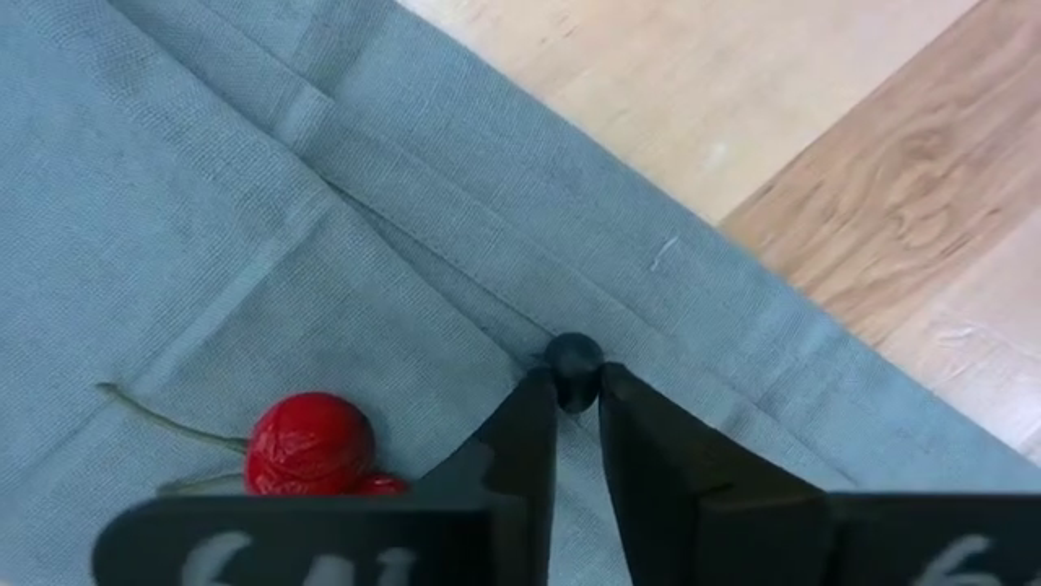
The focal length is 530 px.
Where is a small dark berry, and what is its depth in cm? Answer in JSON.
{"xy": [573, 357], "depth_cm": 10.4}
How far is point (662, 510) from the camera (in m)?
0.070
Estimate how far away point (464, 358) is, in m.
0.106
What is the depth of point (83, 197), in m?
0.098
